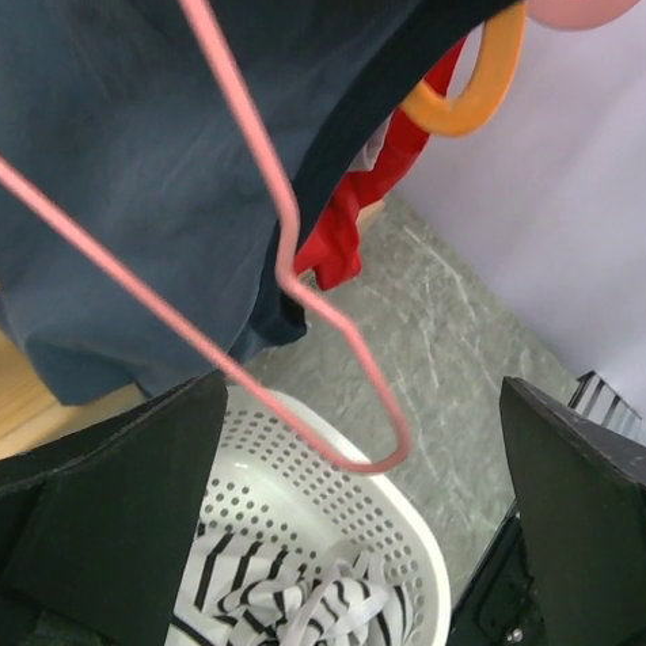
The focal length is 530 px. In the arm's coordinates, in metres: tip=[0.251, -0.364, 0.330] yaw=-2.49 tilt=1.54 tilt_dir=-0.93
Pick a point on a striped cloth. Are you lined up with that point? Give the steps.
Striped cloth: at (246, 592)
Where the gripper would land if lowered vertically: (165, 585)
Error right in the picture ≈ 0.028 m
Error up in the picture ≈ -0.020 m
Picture right, in the arm's axes = (cos(yaw), sin(yaw)) = (cos(-2.49), sin(-2.49)) = (-0.795, -0.606)
Picture up, in the arm's axes = (-sin(yaw), cos(yaw)) = (0.606, -0.795)
Move = error right × picture right + error up × picture up = 0.028 × (-0.795, -0.606) + (-0.020) × (0.606, -0.795) = (-0.034, -0.001) m
New position = tip + move = (0.251, -0.364) + (-0.034, -0.001) = (0.217, -0.365) m
Length of the move = √((-0.034)² + (-0.001)²) = 0.034 m
Lined up (within 0.02 m)? 0.034 ≥ 0.02, so no
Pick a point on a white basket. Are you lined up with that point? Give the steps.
White basket: at (273, 490)
Where the gripper would land if lowered vertically: (165, 585)
Error right in the picture ≈ 0.065 m
Error up in the picture ≈ 0.077 m
Picture right, in the arm's axes = (cos(yaw), sin(yaw)) = (cos(-2.49), sin(-2.49)) = (-0.795, -0.606)
Picture up, in the arm's axes = (-sin(yaw), cos(yaw)) = (0.606, -0.795)
Move = error right × picture right + error up × picture up = 0.065 × (-0.795, -0.606) + 0.077 × (0.606, -0.795) = (-0.005, -0.101) m
New position = tip + move = (0.251, -0.364) + (-0.005, -0.101) = (0.246, -0.465) m
Length of the move = √((-0.005)² + (-0.101)²) = 0.101 m
Lined up (within 0.02 m)? 0.101 ≥ 0.02, so no
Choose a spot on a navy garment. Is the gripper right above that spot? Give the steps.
Navy garment: at (90, 88)
Where the gripper would land if lowered vertically: (165, 585)
Error right in the picture ≈ -0.122 m
Error up in the picture ≈ 0.173 m
Picture right, in the arm's axes = (cos(yaw), sin(yaw)) = (cos(-2.49), sin(-2.49)) = (-0.795, -0.606)
Picture up, in the arm's axes = (-sin(yaw), cos(yaw)) = (0.606, -0.795)
Move = error right × picture right + error up × picture up = -0.122 × (-0.795, -0.606) + 0.173 × (0.606, -0.795) = (0.202, -0.064) m
New position = tip + move = (0.251, -0.364) + (0.202, -0.064) = (0.453, -0.428) m
Length of the move = √(0.202² + (-0.064)²) = 0.212 m
Lined up (within 0.02 m)? 0.212 ≥ 0.02, so no
